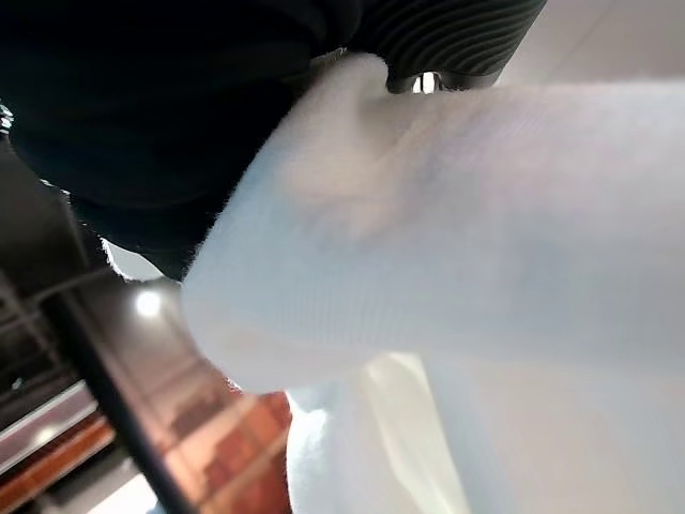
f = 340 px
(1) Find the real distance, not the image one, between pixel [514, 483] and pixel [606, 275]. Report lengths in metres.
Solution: About 0.054 metres apart.
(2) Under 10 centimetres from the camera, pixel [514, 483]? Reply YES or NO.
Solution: YES.
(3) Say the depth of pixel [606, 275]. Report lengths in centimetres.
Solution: 4.9 centimetres from the camera.
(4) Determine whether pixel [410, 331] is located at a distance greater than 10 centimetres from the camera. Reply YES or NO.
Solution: NO.
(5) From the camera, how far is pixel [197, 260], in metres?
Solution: Close to 0.060 metres.
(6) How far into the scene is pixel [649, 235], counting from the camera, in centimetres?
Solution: That's 4.7 centimetres.
